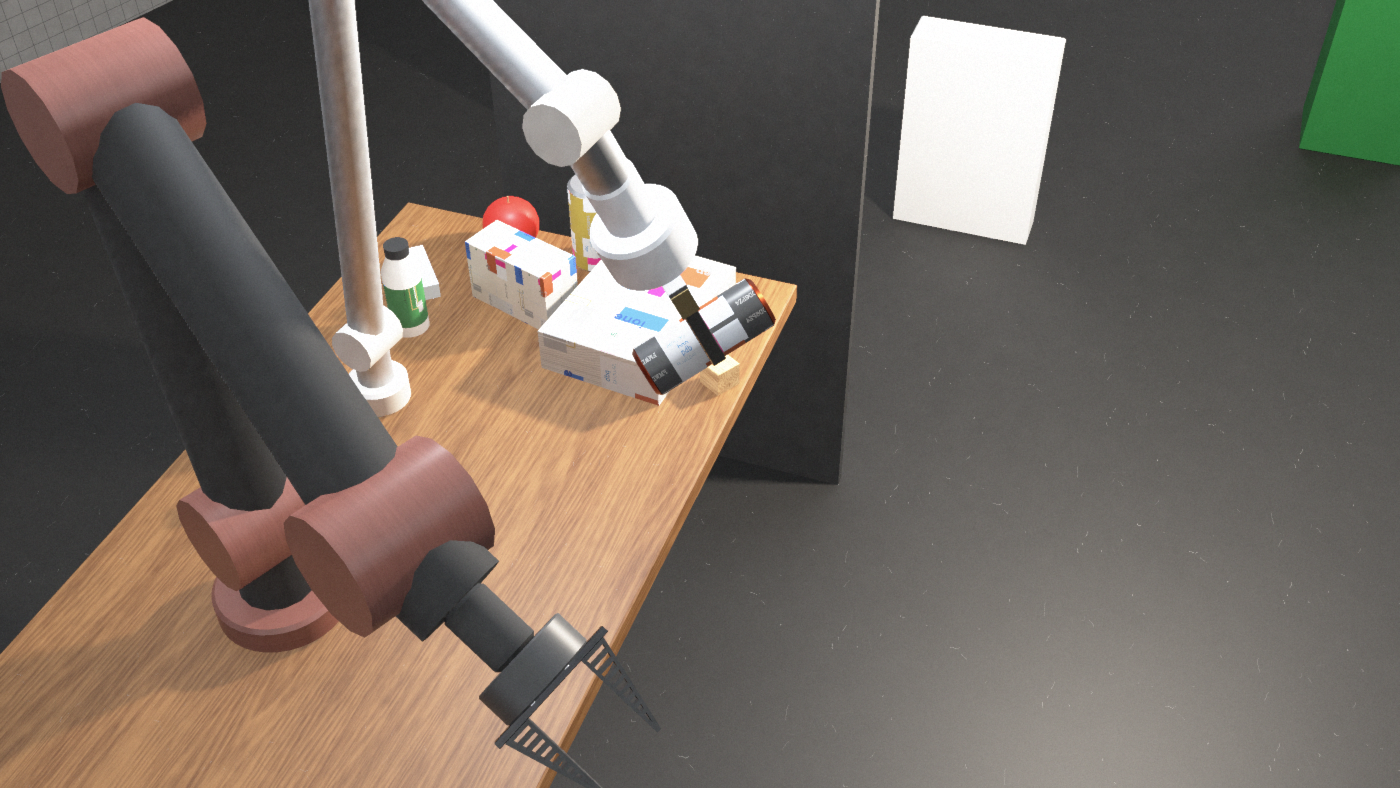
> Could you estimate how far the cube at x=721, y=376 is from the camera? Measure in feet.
5.5
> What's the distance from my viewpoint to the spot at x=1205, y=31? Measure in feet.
12.1
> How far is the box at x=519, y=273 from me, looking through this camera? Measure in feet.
5.7
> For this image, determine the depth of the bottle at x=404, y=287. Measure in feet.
5.7
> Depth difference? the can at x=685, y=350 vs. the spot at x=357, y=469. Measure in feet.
1.1
